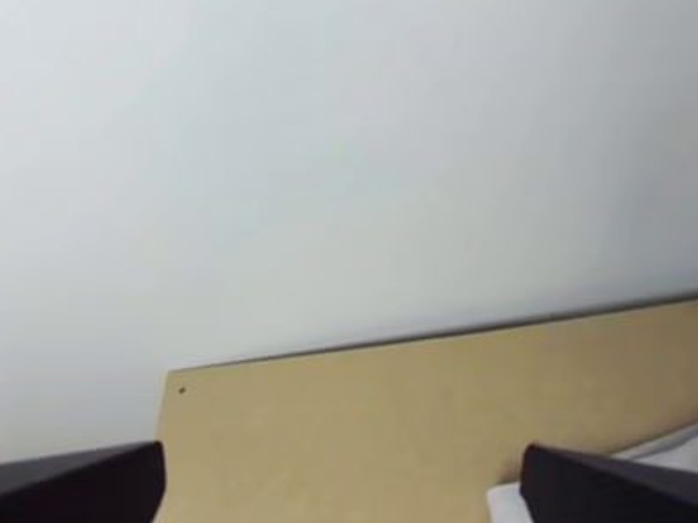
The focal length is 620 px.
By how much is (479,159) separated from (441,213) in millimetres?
62

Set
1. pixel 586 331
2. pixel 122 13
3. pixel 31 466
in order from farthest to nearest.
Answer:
1. pixel 586 331
2. pixel 122 13
3. pixel 31 466

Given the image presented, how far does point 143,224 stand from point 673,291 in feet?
1.793

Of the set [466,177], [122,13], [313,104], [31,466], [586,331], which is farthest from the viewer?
[586,331]

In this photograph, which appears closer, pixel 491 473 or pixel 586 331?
pixel 491 473

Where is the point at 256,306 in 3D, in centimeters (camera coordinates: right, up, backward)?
(-9.2, -4.4, -60.9)

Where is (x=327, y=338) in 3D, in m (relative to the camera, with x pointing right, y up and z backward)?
(-0.022, -0.080, -0.645)

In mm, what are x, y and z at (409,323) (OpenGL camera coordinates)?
(62, -64, -634)

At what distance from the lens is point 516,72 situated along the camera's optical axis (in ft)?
1.430

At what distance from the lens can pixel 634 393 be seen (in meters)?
0.529

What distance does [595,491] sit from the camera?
3.17 inches

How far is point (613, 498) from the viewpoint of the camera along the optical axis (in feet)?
0.247

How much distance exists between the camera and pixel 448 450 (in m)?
0.534

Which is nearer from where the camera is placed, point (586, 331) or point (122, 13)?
point (122, 13)

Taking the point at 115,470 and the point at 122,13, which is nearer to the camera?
the point at 115,470

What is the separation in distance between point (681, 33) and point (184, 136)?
397mm

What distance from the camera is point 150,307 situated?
0.609 meters

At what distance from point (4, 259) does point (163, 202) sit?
199 mm

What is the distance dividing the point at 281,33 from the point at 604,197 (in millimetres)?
314

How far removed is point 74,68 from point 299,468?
1.311ft

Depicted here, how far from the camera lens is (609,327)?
0.587 meters

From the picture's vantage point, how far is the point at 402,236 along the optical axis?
1.802 feet

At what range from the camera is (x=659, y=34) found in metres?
0.406
